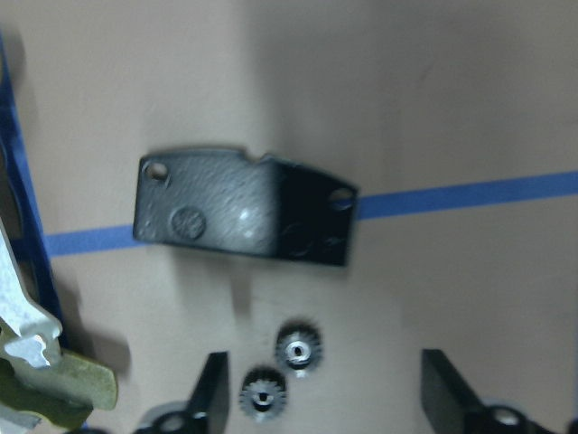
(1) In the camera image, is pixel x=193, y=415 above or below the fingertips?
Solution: Below.
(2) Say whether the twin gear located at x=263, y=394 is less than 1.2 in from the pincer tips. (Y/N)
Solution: N.
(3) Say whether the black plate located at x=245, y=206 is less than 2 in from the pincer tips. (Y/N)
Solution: N.
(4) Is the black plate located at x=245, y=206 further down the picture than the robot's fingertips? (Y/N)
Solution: N.
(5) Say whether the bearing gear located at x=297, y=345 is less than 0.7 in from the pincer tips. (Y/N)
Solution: N.
